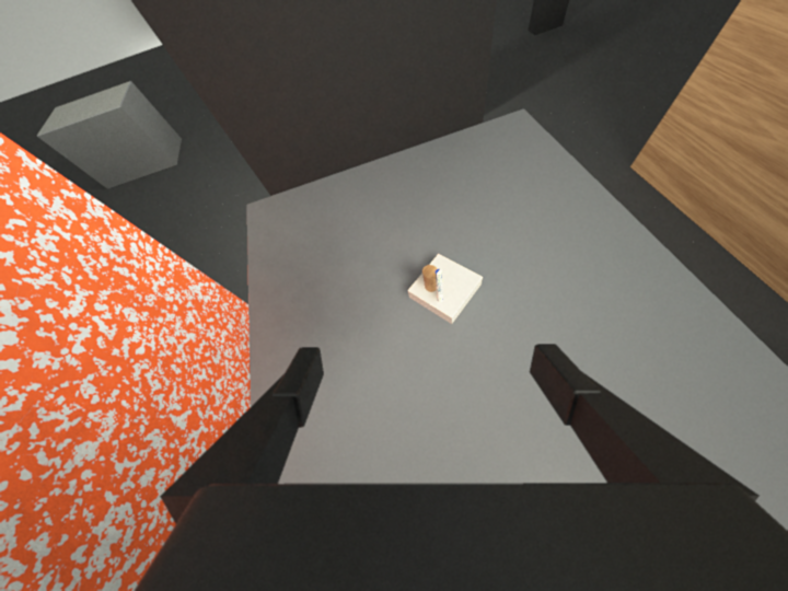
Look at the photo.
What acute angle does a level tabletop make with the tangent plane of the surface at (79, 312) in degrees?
90

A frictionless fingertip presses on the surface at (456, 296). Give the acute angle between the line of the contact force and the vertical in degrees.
0

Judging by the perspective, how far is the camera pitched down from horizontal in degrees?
61

